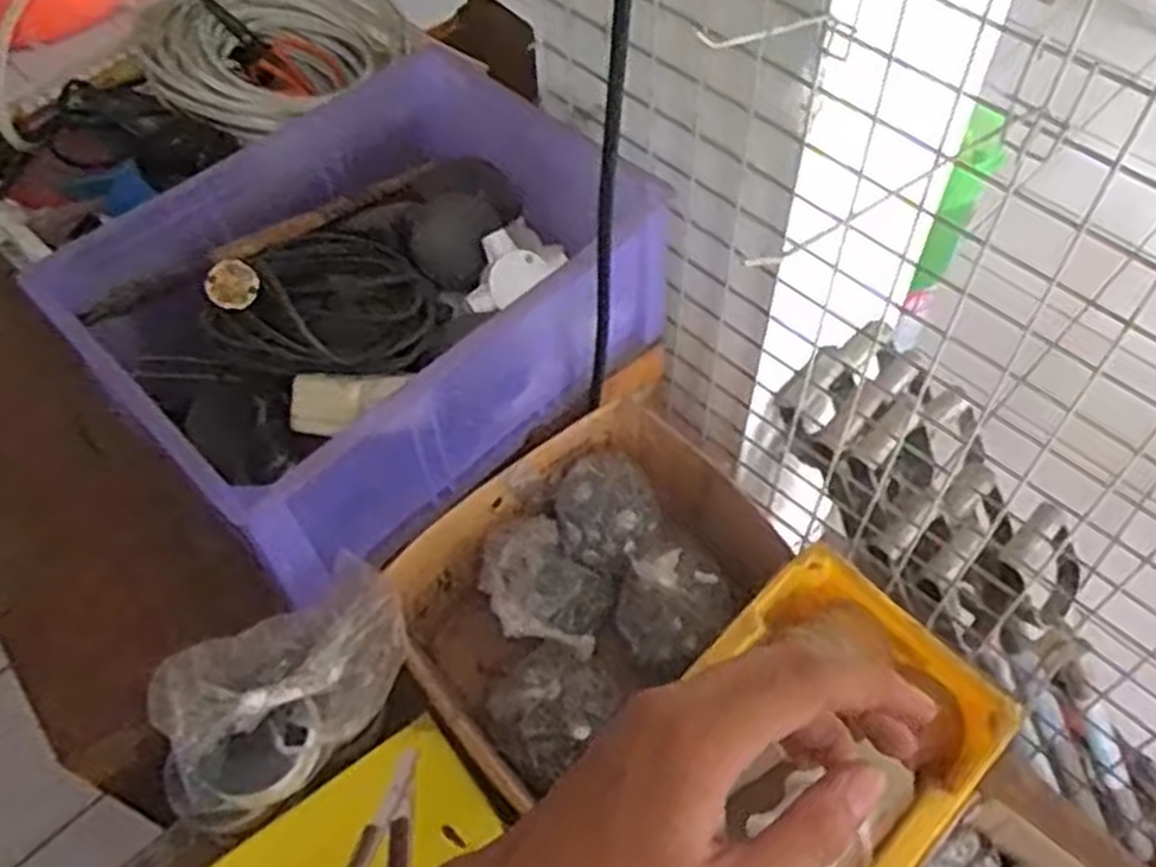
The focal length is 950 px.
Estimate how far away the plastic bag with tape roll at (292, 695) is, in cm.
69.7
